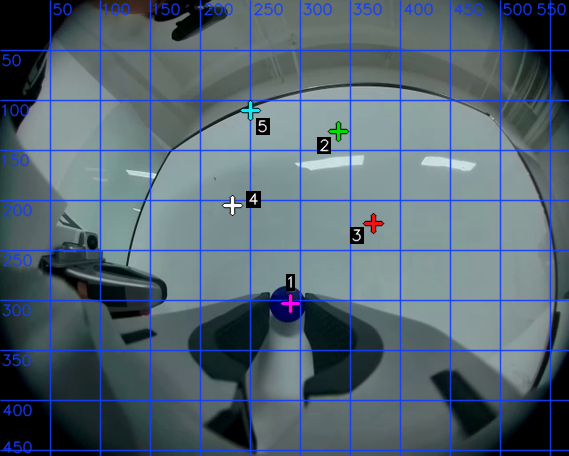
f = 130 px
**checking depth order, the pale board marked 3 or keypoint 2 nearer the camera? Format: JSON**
{"answer": "pale board marked 3"}

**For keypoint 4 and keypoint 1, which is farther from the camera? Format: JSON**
{"answer": "keypoint 4"}

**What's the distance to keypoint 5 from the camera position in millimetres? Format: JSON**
{"answer_mm": 295}

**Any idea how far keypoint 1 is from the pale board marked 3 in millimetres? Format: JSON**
{"answer_mm": 114}

